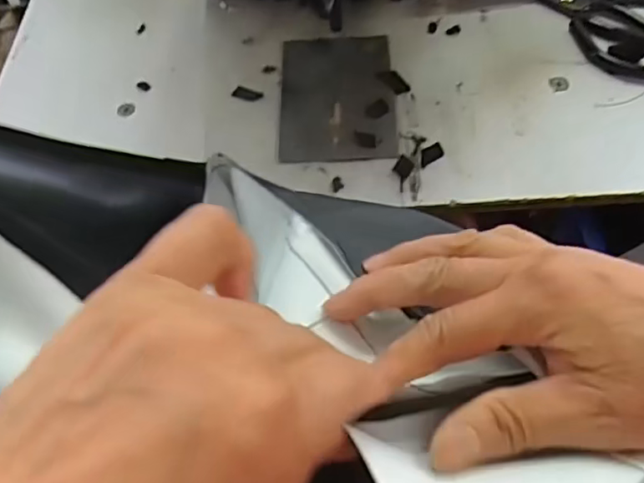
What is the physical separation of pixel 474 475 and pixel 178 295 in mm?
113

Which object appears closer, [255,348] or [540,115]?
[255,348]

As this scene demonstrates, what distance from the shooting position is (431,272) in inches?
9.03

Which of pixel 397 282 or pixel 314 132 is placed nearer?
pixel 397 282

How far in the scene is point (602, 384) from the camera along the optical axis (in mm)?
185

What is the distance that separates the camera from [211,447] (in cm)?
12.2

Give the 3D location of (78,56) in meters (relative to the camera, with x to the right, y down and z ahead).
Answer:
(-0.220, -0.168, 0.521)

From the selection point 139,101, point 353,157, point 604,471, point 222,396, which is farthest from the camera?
point 139,101

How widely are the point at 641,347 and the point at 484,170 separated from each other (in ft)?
0.85

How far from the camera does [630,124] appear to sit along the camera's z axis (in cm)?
44.0

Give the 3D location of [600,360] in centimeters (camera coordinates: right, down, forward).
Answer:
(9.1, 3.9, 18.5)

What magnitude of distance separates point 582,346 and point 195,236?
0.13m

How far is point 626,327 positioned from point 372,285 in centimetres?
9.7

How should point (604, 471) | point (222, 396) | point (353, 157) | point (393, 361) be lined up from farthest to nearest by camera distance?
point (353, 157)
point (393, 361)
point (604, 471)
point (222, 396)

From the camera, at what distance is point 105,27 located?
0.55 m

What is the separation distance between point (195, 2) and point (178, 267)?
1.542ft

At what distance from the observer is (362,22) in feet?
1.72

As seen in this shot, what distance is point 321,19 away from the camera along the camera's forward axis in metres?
0.53

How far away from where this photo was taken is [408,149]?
0.44 m

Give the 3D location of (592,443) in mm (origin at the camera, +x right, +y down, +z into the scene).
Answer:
(90, 67, 189)

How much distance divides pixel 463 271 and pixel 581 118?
0.29 meters

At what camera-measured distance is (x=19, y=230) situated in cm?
27.2

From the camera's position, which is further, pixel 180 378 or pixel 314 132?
pixel 314 132
